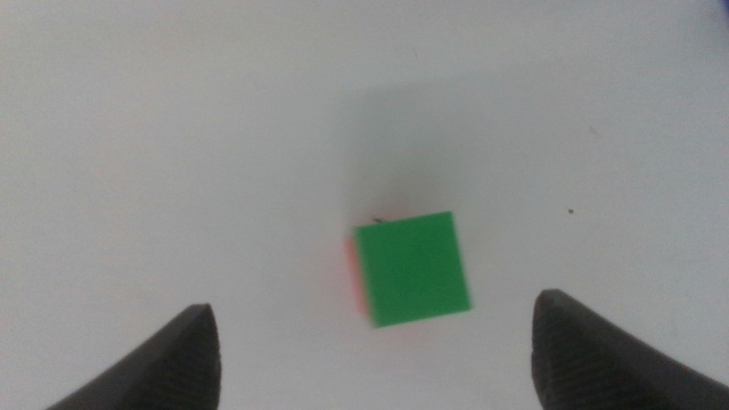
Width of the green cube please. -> 5 cm
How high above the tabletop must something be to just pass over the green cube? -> 11 cm
